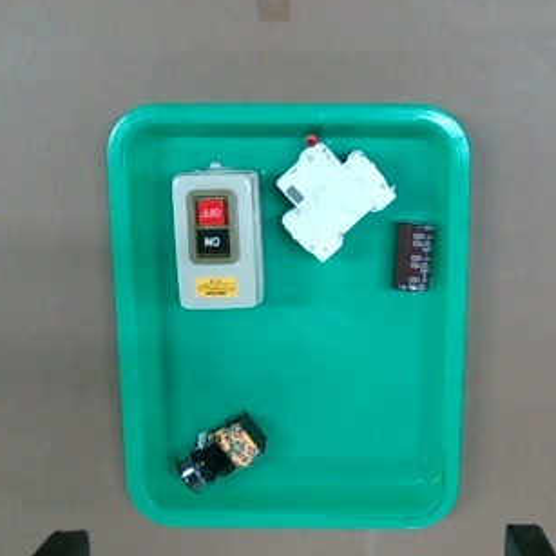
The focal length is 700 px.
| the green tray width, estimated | 26.2 centimetres |
